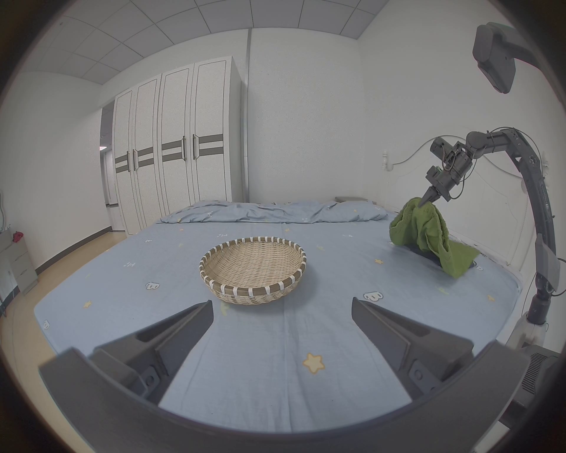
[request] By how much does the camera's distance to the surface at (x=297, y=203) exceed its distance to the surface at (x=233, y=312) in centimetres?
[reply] 83.3
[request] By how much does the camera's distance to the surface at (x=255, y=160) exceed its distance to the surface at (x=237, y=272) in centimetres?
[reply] 133.1
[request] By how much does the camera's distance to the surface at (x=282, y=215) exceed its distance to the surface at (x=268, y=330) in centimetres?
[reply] 67.6
